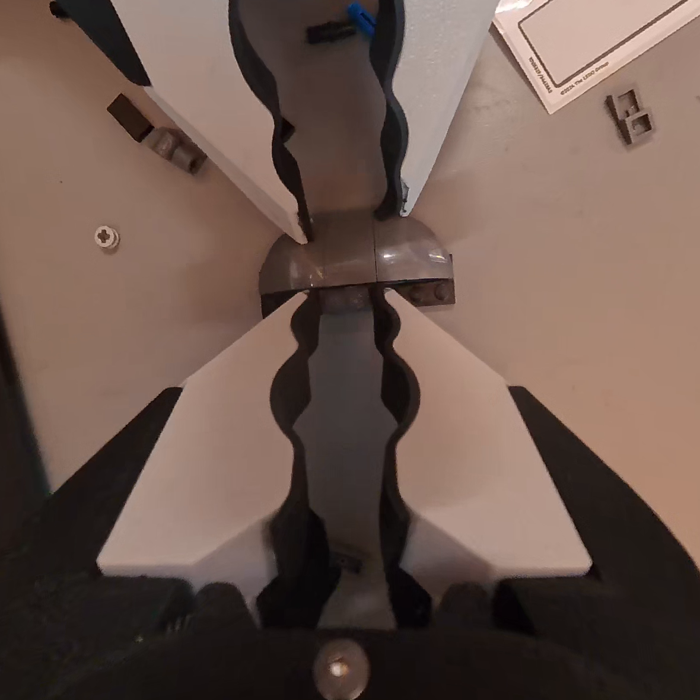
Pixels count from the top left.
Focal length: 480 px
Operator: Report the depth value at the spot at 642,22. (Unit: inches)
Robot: Roughly 5.7 inches.
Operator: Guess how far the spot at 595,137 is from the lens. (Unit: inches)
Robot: Roughly 5.8 inches.
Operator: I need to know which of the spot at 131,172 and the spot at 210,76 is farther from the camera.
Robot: The spot at 131,172.
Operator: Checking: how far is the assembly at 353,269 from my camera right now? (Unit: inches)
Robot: Roughly 5.9 inches.
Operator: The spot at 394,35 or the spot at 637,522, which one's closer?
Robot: The spot at 637,522.
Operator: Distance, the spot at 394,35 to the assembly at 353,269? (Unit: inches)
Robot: Roughly 2.6 inches.
